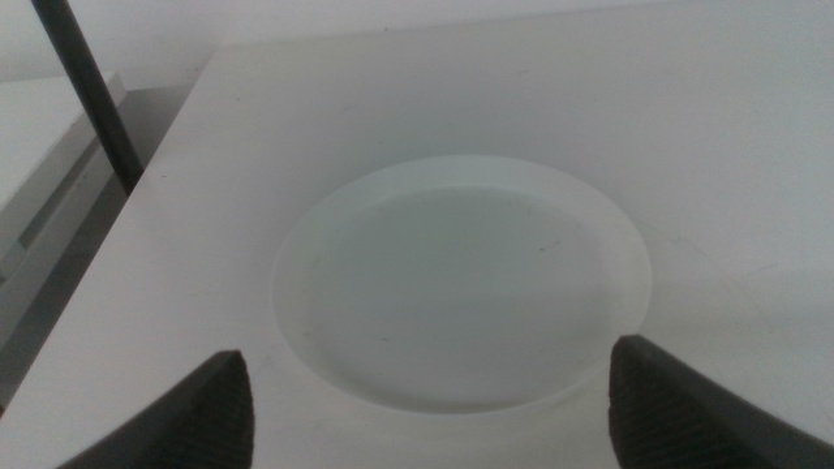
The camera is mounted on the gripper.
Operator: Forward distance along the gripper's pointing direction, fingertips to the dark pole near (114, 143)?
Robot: ~30.3 centimeters.
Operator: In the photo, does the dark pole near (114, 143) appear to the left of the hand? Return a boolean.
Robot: True
